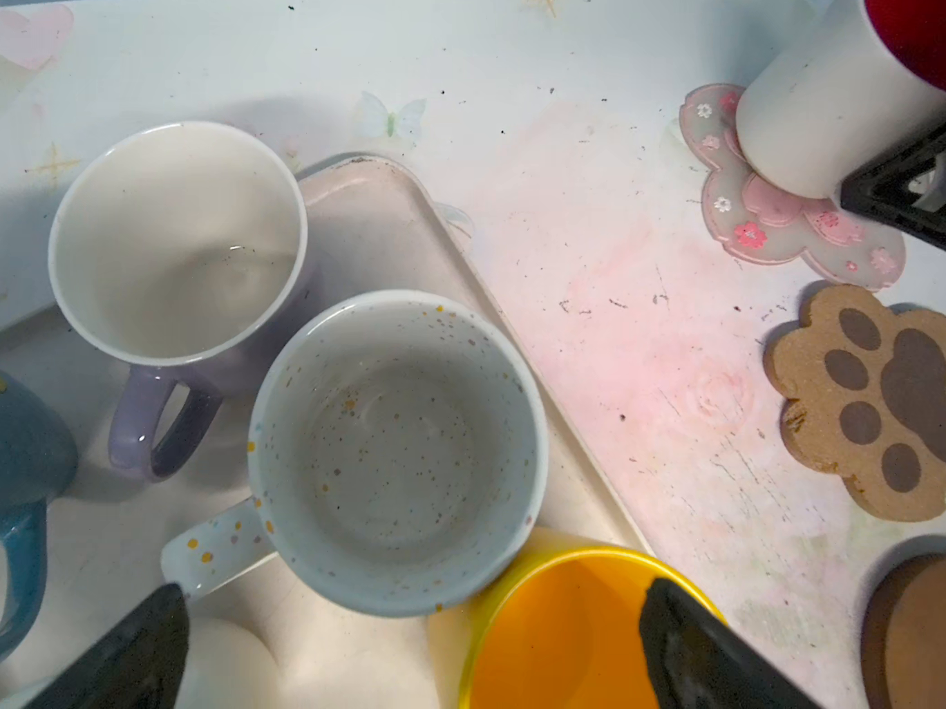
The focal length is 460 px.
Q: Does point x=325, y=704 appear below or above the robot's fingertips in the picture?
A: below
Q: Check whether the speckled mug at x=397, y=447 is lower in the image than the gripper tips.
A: no
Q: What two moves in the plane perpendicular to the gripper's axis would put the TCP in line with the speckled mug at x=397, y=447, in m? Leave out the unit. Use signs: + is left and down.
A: [0.009, 0.065]
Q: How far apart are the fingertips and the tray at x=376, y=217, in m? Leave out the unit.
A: 0.201
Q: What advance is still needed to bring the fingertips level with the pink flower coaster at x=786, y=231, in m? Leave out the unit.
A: 0.209
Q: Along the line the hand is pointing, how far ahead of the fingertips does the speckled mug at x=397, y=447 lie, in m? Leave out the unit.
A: 0.114
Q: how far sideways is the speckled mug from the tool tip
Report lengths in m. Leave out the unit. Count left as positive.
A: 0.009
